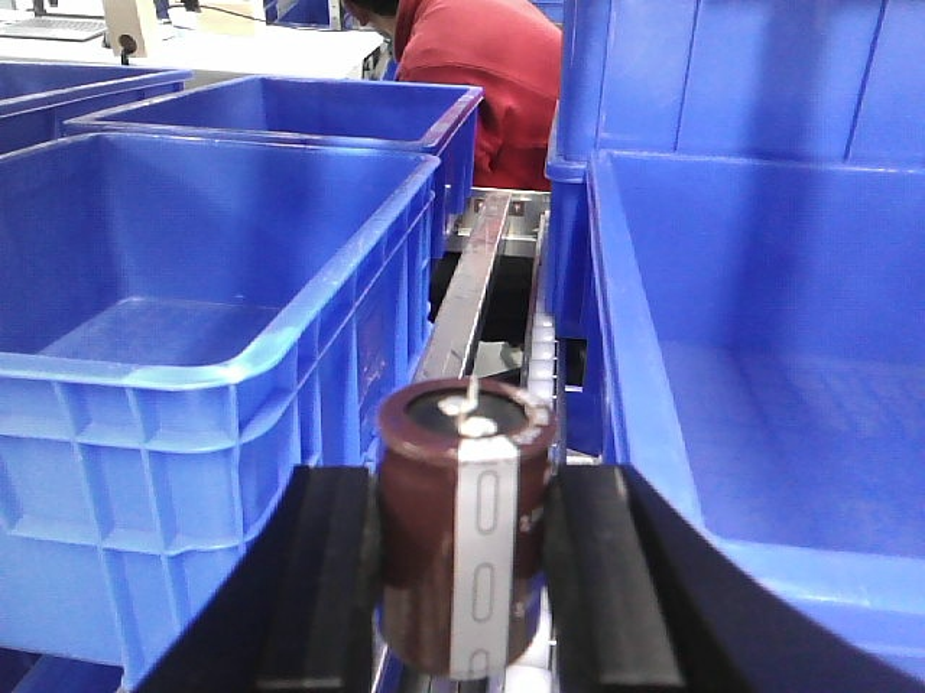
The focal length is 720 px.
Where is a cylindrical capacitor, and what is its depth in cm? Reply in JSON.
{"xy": [464, 472], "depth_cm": 9.7}
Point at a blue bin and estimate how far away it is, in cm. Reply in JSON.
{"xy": [213, 321], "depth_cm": 64.6}
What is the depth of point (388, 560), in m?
0.11
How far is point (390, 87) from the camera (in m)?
0.98
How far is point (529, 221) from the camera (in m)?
1.10
